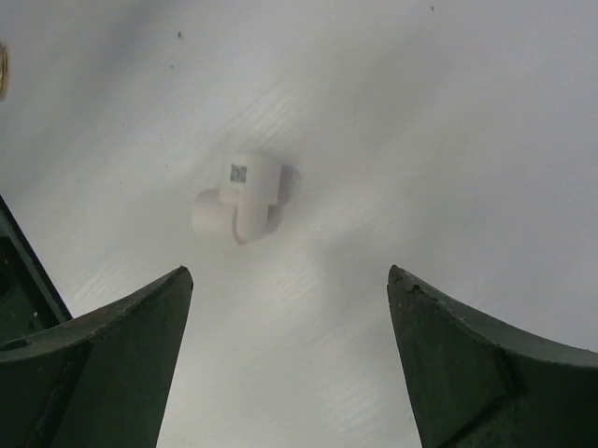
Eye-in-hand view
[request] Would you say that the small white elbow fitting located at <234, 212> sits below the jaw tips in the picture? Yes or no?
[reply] No.
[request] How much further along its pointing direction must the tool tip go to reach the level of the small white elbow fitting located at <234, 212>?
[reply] 8 cm or so.
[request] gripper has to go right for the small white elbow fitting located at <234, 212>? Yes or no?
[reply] no
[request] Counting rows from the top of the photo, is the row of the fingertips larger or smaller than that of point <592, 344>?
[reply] The row number is smaller for the fingertips.
